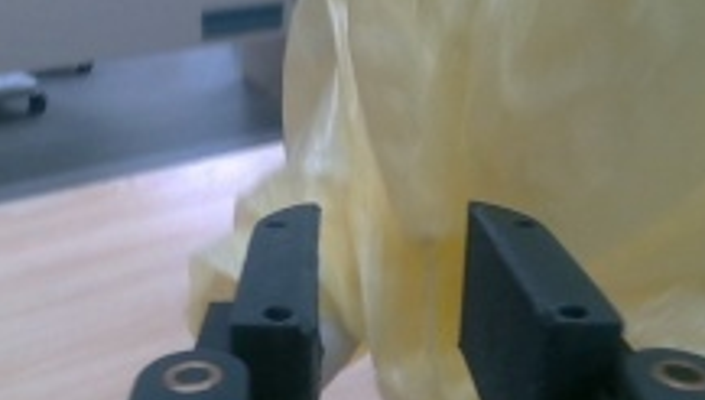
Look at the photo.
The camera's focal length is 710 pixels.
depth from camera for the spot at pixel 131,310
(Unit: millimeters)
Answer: The spot at pixel 131,310 appears at a camera distance of 432 mm.
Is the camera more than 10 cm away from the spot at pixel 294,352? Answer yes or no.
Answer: no
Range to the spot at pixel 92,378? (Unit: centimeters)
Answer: Measured from the camera, the spot at pixel 92,378 is 38.0 cm away.
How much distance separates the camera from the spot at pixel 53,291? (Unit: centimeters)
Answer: The depth of the spot at pixel 53,291 is 44.3 cm.
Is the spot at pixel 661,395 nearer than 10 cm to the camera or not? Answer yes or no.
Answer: yes
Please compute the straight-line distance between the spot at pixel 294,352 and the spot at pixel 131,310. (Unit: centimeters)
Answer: Taking depth into account, the spot at pixel 294,352 and the spot at pixel 131,310 are 38.3 cm apart.
